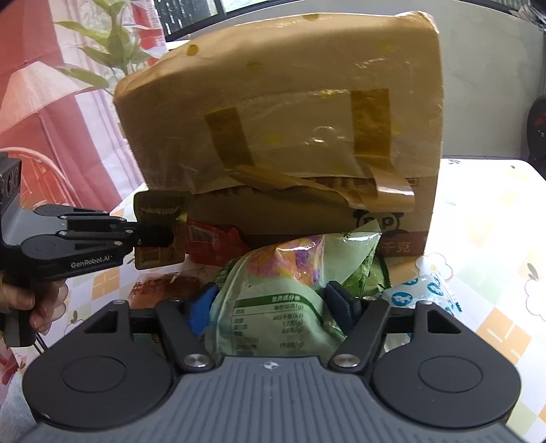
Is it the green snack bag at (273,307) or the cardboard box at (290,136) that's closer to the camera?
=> The green snack bag.
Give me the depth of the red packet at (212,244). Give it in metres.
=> 0.280 metres.
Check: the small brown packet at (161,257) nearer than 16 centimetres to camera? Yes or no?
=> No.
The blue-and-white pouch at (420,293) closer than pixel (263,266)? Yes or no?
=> No.
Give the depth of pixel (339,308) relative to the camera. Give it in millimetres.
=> 108 millimetres.
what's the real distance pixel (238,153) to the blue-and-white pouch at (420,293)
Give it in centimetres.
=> 18.5 centimetres.
